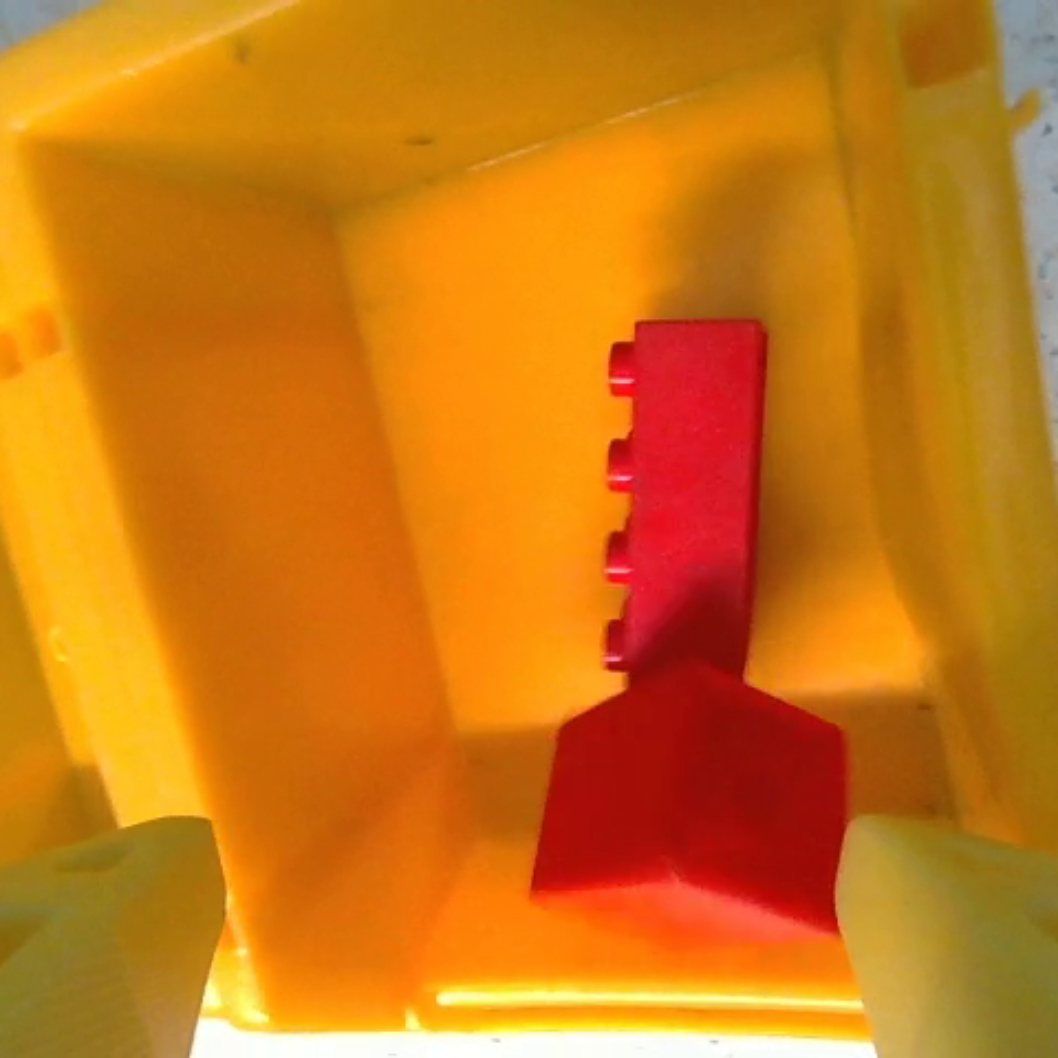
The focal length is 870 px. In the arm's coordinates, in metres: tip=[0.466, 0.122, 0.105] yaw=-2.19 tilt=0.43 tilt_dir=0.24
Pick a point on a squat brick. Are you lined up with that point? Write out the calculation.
Squat brick: at (688, 805)
Going straight down, the gripper lands at: (612, 722)
Error right in the image ≈ 0.013 m
Error up in the image ≈ -0.005 m
Image right, in the arm's axes = (cos(yaw), sin(yaw)) = (cos(-2.19), sin(-2.19)) = (-0.580, -0.814)
Image up, in the arm's axes = (-sin(yaw), cos(yaw)) = (0.814, -0.580)
Move = error right × image right + error up × image up = 0.013 × (-0.580, -0.814) + (-0.005) × (0.814, -0.580) = (-0.012, -0.008) m
New position = tip + move = (0.466, 0.122) + (-0.012, -0.008) = (0.454, 0.114) m
Length of the move = √((-0.012)² + (-0.008)²) = 0.014 m
Lined up (within 0.02 m)? 0.014 < 0.02, so yes
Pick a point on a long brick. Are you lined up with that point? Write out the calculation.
Long brick: at (693, 497)
Going straight down, the gripper lands at: (612, 722)
Error right in the image ≈ 0.009 m
Error up in the image ≈ 0.032 m
Image right, in the arm's axes = (cos(yaw), sin(yaw)) = (cos(-2.19), sin(-2.19)) = (-0.580, -0.814)
Image up, in the arm's axes = (-sin(yaw), cos(yaw)) = (0.814, -0.580)
Move = error right × image right + error up × image up = 0.009 × (-0.580, -0.814) + 0.032 × (0.814, -0.580) = (0.021, -0.026) m
New position = tip + move = (0.466, 0.122) + (0.021, -0.026) = (0.487, 0.096) m
Length of the move = √(0.021² + (-0.026)²) = 0.033 m
Lined up (within 0.02 m)? 0.033 ≥ 0.02, so no
